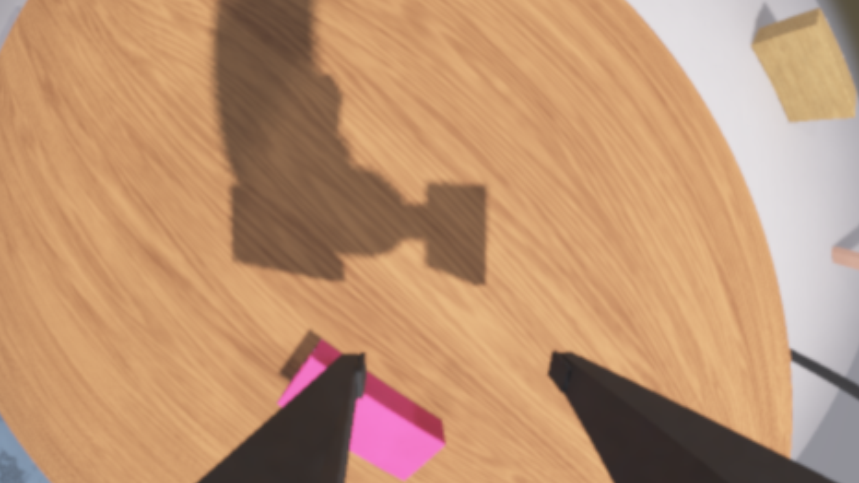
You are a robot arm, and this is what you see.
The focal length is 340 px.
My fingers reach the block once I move 3.4 cm left, 6.1 cm down and 4.7 cm forward.
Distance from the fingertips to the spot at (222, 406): 19.0 cm.
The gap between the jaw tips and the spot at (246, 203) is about 15.1 cm.
